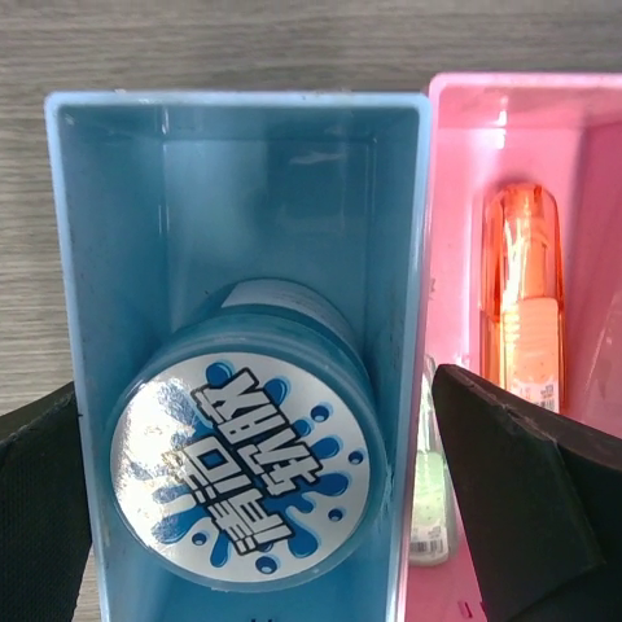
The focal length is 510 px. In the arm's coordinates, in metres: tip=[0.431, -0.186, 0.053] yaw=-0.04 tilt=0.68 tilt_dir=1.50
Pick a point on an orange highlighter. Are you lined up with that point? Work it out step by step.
Orange highlighter: at (521, 297)
Going straight down, the gripper lands at: (285, 376)
Offset right in the image ≈ 0.078 m
Offset up in the image ≈ 0.020 m
Image right, in the arm's axes = (cos(yaw), sin(yaw)) = (cos(-0.04), sin(-0.04)) = (0.999, -0.040)
Image up, in the arm's axes = (-sin(yaw), cos(yaw)) = (0.040, 0.999)
Move = offset right × image right + offset up × image up = 0.078 × (0.999, -0.040) + 0.020 × (0.040, 0.999) = (0.079, 0.017) m
New position = tip + move = (0.431, -0.186) + (0.079, 0.017) = (0.510, -0.169) m
Length of the move = √(0.079² + 0.017²) = 0.081 m
Lined up (within 0.02 m)? 0.081 ≥ 0.02, so no
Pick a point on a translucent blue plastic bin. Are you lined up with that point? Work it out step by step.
Translucent blue plastic bin: at (189, 193)
Going straight down, the gripper lands at: (285, 376)
Offset right in the image ≈ -0.030 m
Offset up in the image ≈ 0.053 m
Image right, in the arm's axes = (cos(yaw), sin(yaw)) = (cos(-0.04), sin(-0.04)) = (0.999, -0.040)
Image up, in the arm's axes = (-sin(yaw), cos(yaw)) = (0.040, 0.999)
Move = offset right × image right + offset up × image up = -0.030 × (0.999, -0.040) + 0.053 × (0.040, 0.999) = (-0.028, 0.054) m
New position = tip + move = (0.431, -0.186) + (-0.028, 0.054) = (0.403, -0.132) m
Length of the move = √((-0.028)² + 0.054²) = 0.061 m
Lined up (within 0.02 m)? 0.061 ≥ 0.02, so no
